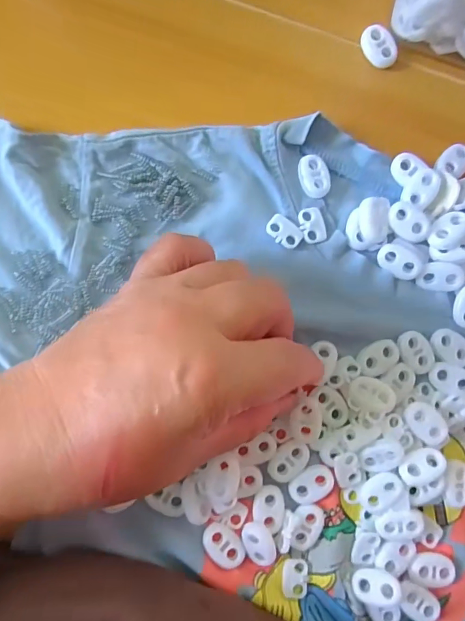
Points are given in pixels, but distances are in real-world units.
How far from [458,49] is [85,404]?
249 mm

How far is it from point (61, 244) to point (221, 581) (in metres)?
0.18

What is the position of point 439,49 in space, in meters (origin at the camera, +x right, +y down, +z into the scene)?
(0.110, -0.138, 0.220)

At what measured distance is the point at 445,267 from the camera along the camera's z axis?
207mm

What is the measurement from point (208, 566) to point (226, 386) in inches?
4.40

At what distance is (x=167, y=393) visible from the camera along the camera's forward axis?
0.435 feet

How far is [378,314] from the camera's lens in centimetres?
21.2

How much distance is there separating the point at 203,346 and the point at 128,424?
0.111 feet

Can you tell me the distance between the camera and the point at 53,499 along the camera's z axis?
13.5 centimetres

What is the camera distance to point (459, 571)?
20.5 centimetres

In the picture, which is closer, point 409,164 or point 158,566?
point 158,566

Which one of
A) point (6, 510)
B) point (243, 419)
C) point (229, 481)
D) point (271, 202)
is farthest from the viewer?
point (271, 202)

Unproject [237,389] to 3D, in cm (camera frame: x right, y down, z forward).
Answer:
(0.2, 2.7, 14.1)

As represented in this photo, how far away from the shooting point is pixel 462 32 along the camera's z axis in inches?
8.01

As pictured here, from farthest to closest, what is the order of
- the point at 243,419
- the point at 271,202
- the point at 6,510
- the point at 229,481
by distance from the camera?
the point at 271,202, the point at 229,481, the point at 243,419, the point at 6,510

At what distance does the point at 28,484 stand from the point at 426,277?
19.5 centimetres

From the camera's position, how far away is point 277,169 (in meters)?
0.21

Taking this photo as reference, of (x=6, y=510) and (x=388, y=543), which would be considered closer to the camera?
(x=6, y=510)

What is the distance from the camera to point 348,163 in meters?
0.22

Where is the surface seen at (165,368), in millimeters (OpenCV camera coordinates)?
(-22, 19, 135)

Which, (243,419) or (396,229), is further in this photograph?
(396,229)

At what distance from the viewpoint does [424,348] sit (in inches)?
8.20

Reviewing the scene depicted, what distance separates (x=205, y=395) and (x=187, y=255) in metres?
0.07
